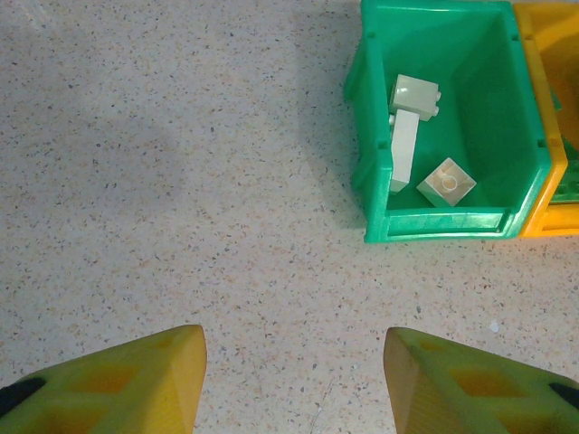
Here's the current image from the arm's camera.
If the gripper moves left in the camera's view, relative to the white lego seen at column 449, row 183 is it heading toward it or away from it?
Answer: away from it
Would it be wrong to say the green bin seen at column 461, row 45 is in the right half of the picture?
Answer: no
